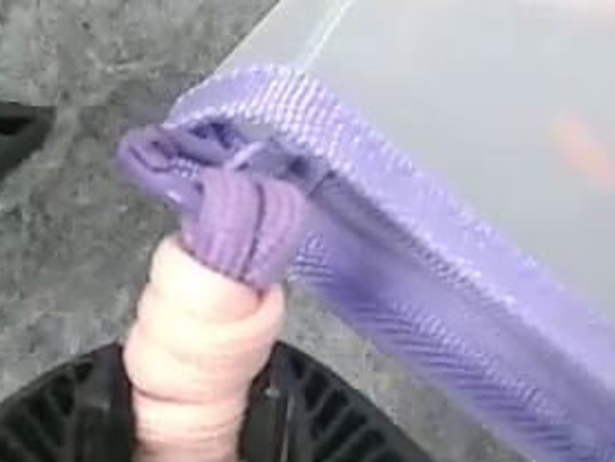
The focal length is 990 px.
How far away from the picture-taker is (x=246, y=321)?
108 millimetres

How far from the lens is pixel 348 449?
0.345ft

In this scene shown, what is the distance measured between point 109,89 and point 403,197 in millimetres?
148

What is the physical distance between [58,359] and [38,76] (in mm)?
76

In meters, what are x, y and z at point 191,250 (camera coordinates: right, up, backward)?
(-0.013, -0.002, -0.109)

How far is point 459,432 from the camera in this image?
27.1 cm

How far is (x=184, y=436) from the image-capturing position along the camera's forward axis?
0.11 m

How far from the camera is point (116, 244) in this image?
0.26m

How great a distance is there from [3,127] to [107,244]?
0.445 feet

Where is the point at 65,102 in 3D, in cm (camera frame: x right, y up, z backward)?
(-6.5, 3.5, -26.5)

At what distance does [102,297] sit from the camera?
26.1cm

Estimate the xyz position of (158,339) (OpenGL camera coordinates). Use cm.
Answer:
(-1.6, -1.2, -10.9)

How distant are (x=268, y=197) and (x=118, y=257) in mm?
160

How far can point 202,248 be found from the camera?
10.7cm

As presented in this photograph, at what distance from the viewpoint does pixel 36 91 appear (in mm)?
264

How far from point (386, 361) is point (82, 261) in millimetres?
85

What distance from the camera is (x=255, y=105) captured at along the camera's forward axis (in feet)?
0.42
